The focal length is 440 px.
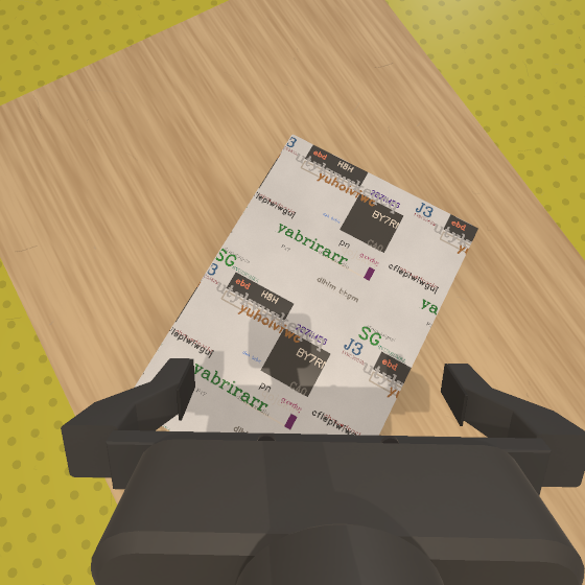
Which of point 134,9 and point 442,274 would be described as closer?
point 442,274

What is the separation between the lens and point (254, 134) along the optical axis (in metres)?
0.352

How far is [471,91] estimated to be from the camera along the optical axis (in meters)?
0.367

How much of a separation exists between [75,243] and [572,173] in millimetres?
393

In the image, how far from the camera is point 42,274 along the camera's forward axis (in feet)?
1.057

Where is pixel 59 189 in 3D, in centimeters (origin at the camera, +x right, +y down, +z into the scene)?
(-18.0, -7.9, 33.7)

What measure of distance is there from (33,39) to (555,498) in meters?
0.535

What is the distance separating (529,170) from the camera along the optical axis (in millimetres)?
351

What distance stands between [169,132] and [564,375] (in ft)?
1.151

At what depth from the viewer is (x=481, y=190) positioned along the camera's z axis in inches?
13.59

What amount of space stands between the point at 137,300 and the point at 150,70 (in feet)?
0.640

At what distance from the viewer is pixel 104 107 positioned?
354mm

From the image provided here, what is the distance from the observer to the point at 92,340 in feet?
1.024

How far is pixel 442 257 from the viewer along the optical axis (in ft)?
1.016

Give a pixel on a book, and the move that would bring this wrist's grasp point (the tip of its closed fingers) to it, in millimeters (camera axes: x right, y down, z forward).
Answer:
(314, 302), offset (5, -26, 127)

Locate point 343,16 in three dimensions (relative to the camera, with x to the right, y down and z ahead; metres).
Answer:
(0.044, -0.240, 0.380)

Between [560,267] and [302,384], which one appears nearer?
[302,384]
